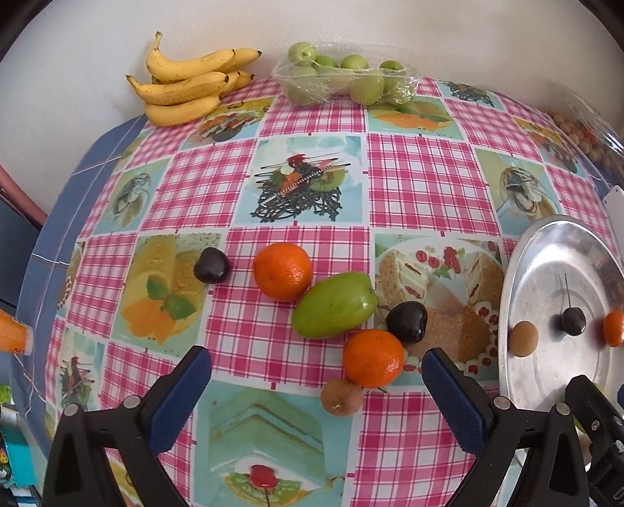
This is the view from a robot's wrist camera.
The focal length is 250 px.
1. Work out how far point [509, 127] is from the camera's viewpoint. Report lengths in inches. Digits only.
10.0
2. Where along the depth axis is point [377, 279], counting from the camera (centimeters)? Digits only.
18.4
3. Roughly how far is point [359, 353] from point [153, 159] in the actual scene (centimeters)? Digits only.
37.8
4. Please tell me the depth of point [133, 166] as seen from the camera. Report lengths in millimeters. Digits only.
318
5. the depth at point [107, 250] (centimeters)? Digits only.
24.4
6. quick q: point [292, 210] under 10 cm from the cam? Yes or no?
No
